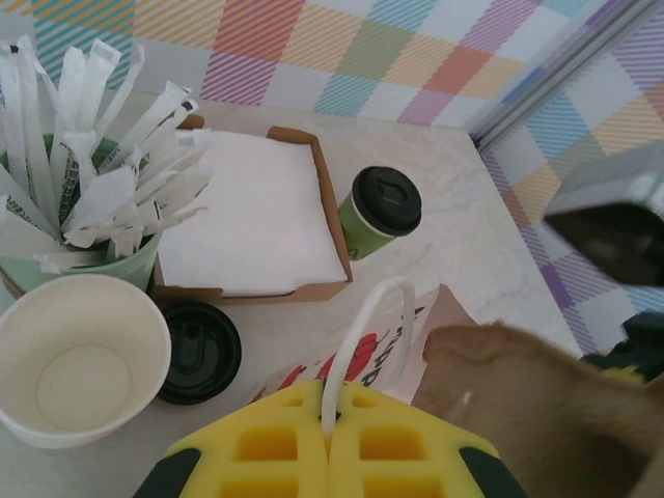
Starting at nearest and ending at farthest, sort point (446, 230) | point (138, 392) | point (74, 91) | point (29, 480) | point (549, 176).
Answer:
1. point (74, 91)
2. point (138, 392)
3. point (29, 480)
4. point (446, 230)
5. point (549, 176)

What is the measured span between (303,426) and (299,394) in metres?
0.012

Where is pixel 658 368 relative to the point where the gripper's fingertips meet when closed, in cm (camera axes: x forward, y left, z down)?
(3.5, -10.4, 0.2)

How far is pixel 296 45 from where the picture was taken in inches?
20.34

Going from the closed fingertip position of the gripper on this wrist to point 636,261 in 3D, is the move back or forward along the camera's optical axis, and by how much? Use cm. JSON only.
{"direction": "forward", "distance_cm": 4.0}

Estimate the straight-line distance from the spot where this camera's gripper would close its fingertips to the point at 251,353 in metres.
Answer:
0.344

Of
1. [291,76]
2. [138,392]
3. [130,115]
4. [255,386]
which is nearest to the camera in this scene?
[138,392]

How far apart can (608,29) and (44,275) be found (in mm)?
838

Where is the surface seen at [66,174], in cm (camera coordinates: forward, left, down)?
(27.6, 17.8, -5.2)

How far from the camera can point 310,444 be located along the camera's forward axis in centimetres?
6.5

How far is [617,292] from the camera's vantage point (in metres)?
0.696

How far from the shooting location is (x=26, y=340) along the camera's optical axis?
240mm

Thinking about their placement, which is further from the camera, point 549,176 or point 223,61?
point 549,176

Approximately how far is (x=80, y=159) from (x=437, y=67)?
0.582 m

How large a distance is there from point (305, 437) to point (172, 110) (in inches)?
9.82

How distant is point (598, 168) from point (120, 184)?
0.155m

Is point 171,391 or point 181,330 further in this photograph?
point 181,330

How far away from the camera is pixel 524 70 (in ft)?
2.360

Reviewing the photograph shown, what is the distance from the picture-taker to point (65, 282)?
229 millimetres

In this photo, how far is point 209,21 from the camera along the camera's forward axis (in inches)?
17.76

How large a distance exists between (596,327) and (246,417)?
83.2cm

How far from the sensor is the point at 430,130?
77.5 centimetres

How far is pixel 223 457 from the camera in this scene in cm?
6.2

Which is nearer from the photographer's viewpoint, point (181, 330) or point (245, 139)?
point (181, 330)

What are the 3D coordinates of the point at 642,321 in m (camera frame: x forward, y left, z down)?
(0.150, -0.118, 0.026)

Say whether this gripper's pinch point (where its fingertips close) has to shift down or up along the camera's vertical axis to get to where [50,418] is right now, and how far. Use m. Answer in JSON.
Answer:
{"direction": "down", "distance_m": 0.083}

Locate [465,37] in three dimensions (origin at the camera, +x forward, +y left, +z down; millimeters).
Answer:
(601, -207, -316)
